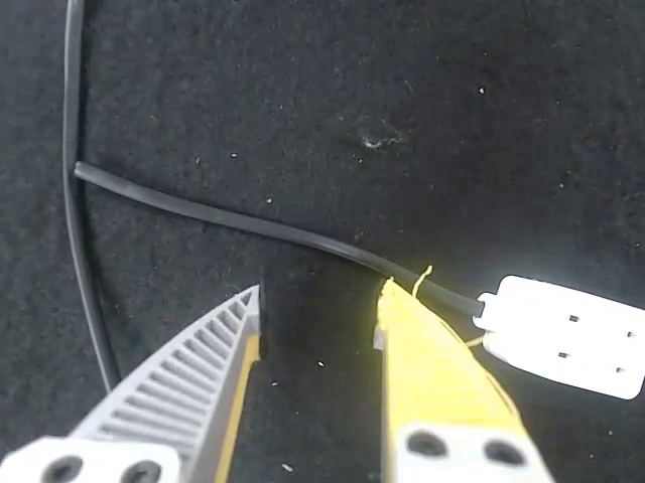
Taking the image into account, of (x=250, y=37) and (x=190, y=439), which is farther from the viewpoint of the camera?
(x=250, y=37)

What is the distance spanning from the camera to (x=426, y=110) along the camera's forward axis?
0.15m

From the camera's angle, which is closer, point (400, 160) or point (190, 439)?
point (190, 439)

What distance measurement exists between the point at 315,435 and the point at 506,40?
14.8 centimetres

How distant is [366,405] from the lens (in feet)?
0.49

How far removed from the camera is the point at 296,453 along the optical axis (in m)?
0.15

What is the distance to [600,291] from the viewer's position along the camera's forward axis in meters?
0.16

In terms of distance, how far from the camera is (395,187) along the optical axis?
15.3cm

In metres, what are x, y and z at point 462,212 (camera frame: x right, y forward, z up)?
(0.051, 0.156, 0.008)

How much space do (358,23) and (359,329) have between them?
0.10m

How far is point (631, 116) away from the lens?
16.6 cm

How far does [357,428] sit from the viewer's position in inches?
5.89

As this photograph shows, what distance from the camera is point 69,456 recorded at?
70 mm

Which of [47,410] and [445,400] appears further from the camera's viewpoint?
[47,410]

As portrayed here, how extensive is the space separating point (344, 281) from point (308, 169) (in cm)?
3.8

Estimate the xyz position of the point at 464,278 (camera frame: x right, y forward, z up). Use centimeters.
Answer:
(5.2, 15.5, -1.4)
